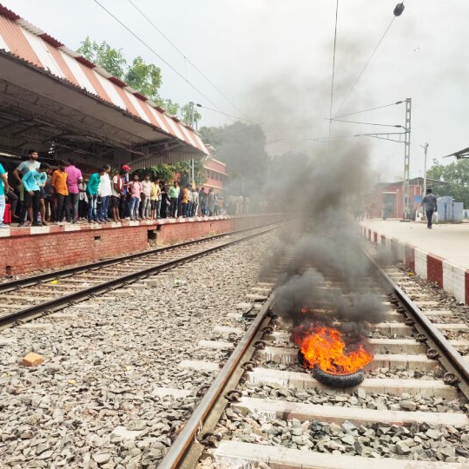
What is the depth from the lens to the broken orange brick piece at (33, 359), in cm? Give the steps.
Edge pixels: (20, 361), (43, 359)
Real span across the line of sight ≈ 21.7 cm
Apparent span = √((43 − 20)² + (361 − 359)²) = 23 px
Focal length ≈ 390 px
Depth = focal length × real span / apparent span = 390 × 21.7 / 23 = 368.0 cm
